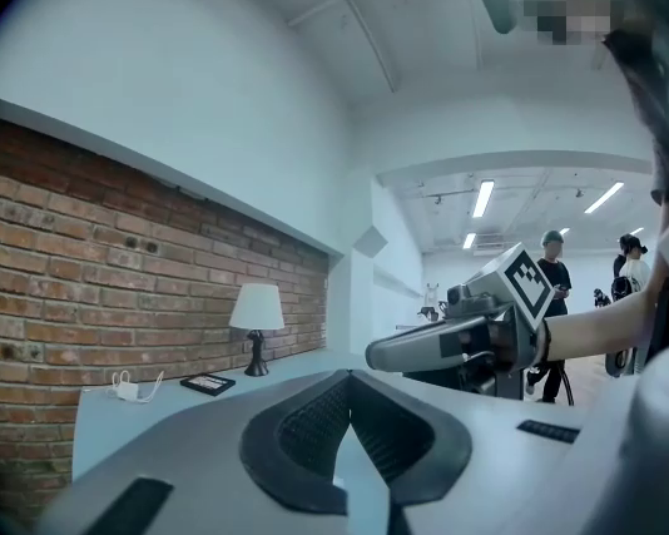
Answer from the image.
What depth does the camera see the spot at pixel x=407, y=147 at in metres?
1.33
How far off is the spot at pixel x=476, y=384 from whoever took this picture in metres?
0.13
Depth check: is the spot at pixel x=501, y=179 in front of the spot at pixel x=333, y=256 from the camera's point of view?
nope
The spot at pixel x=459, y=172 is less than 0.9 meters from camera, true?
nope
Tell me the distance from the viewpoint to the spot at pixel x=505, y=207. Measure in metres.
3.06
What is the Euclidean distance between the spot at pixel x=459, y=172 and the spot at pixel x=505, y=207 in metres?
3.20
